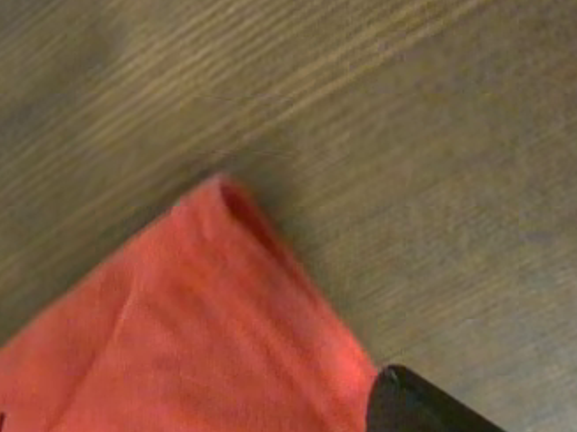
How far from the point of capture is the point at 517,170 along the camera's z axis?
136 mm

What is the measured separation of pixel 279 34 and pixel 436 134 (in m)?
0.05

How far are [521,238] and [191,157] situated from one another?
0.254 feet

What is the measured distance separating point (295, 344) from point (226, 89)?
0.217ft

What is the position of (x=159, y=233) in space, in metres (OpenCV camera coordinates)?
(-0.034, 0.005, 0.146)

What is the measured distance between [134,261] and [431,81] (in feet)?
0.28

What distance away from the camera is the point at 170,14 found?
0.15 metres

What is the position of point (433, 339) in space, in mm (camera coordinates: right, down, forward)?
(30, 27, 135)

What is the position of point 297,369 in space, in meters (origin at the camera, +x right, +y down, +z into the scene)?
(0.001, 0.035, 0.137)

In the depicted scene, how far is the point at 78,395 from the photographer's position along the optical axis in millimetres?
144

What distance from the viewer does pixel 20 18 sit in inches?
6.32

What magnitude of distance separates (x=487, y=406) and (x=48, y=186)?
120 millimetres

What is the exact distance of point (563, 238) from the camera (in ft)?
0.44

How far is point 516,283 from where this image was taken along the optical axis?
13.4 cm

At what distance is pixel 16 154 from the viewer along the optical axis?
0.15 m

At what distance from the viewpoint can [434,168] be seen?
0.455 feet

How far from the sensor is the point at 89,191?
0.15 m

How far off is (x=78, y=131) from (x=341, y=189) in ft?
0.24
